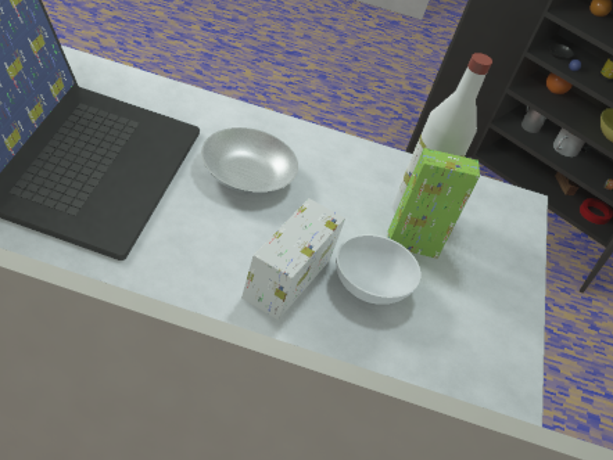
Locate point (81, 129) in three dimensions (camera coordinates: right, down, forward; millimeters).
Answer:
(-382, -171, 1402)

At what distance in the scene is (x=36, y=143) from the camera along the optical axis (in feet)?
4.439

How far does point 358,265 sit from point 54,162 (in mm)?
514

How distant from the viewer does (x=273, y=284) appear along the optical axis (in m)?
1.181

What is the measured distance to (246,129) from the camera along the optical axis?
1.469 meters

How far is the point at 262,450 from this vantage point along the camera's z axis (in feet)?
2.618

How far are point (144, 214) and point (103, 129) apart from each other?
8.36 inches

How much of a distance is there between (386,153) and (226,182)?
1.083 feet

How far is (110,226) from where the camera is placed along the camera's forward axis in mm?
1257

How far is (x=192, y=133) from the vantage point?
146.4 centimetres

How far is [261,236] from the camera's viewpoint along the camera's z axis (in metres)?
1.337

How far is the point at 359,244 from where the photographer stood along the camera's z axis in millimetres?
1329

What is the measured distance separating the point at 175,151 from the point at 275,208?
19.8 centimetres

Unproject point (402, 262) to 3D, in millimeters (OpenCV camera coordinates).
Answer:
(149, 52, 1328)

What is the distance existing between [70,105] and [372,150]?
0.550 meters

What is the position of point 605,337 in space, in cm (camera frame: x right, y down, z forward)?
(88.1, 32.2, 256.6)

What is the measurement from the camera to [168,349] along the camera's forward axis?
72.8cm
